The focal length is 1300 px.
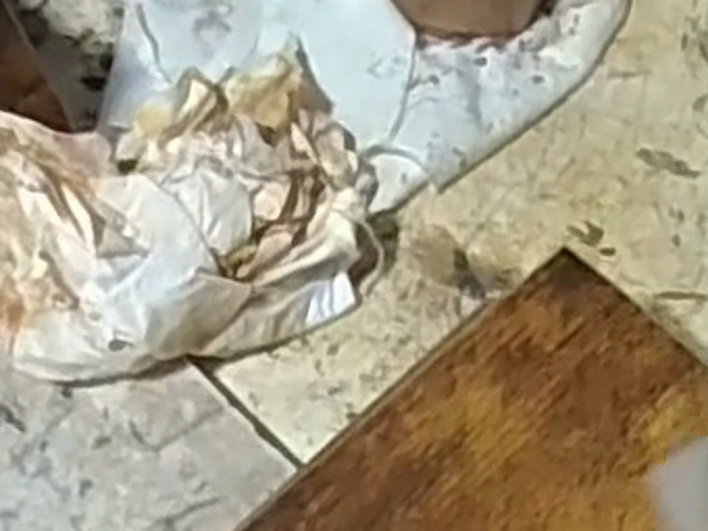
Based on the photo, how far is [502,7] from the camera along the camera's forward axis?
1.755ft

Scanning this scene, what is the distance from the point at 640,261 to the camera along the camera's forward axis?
49.8cm

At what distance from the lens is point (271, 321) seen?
481mm

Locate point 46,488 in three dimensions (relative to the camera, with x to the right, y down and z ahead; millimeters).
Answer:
(-106, 77, 457)

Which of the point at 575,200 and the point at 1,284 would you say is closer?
the point at 1,284

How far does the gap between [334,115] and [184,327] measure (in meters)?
0.127

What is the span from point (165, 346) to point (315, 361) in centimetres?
5.9

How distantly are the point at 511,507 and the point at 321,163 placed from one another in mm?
179

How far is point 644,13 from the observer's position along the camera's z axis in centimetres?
56.3

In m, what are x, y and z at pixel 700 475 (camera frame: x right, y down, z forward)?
(0.095, 0.058, 0.355)

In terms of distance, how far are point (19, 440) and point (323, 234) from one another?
5.12 inches

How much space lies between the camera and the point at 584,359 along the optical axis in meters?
0.393

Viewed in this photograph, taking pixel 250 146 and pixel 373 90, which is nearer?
pixel 250 146

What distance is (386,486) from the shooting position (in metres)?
0.379

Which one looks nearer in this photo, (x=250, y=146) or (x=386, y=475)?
(x=386, y=475)

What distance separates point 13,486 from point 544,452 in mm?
192

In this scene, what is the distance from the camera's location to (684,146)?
52.4 cm

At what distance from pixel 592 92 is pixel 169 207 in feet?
0.624

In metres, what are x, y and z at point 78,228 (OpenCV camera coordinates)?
(-0.093, -0.013, 0.443)

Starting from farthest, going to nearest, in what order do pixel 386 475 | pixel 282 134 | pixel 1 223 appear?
1. pixel 282 134
2. pixel 1 223
3. pixel 386 475

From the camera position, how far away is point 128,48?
57.2 centimetres

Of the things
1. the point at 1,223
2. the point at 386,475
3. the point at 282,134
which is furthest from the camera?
the point at 282,134

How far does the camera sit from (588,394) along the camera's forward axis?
38.7 centimetres
